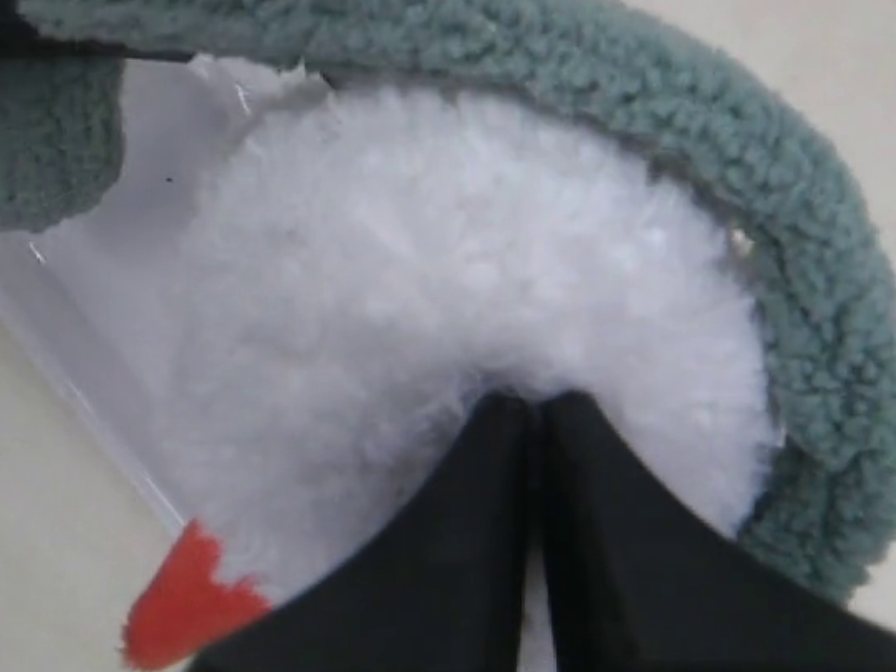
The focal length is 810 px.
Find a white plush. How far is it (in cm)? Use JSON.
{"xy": [406, 250], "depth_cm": 11.7}
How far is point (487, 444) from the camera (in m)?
0.097
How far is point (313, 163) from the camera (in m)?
0.116
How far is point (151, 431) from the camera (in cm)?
26.5
